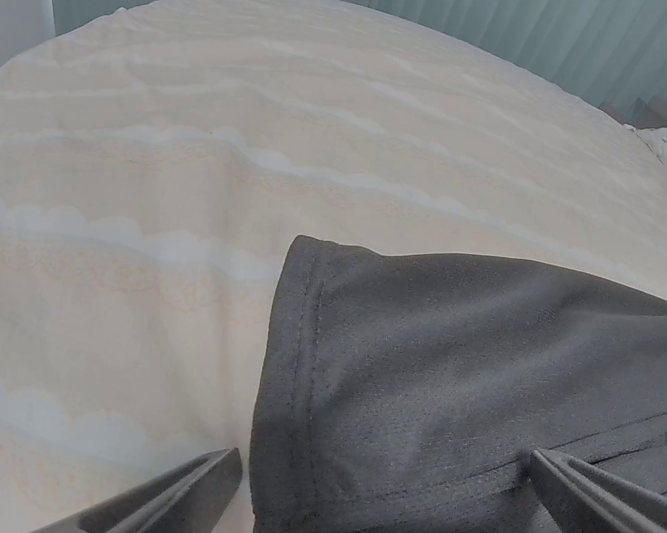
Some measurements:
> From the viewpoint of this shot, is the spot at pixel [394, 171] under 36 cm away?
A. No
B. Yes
B. Yes
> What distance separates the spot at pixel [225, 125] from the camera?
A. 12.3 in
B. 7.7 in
B. 7.7 in
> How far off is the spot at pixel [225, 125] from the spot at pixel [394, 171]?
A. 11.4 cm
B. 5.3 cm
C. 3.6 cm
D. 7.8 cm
A. 11.4 cm
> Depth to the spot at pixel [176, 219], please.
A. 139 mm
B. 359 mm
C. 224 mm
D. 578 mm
A. 139 mm
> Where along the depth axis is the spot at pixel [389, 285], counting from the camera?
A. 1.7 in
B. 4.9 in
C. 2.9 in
B. 4.9 in
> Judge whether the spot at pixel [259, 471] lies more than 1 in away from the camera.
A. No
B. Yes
B. Yes
